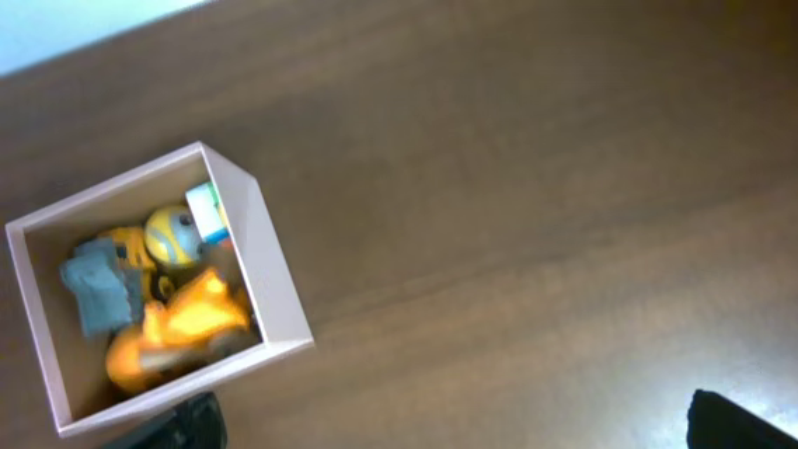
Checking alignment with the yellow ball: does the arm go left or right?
left
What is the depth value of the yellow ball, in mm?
430 mm
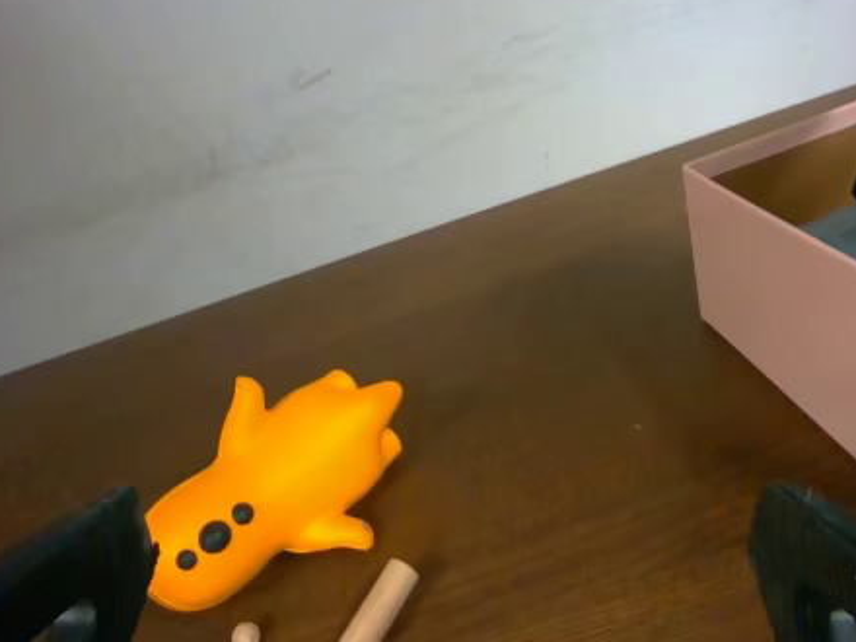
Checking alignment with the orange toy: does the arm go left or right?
left
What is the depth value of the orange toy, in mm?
310 mm
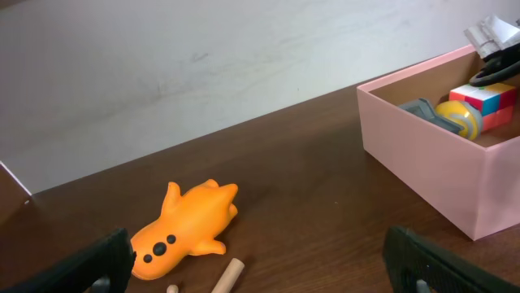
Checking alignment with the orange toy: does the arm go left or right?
left
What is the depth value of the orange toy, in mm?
310 mm
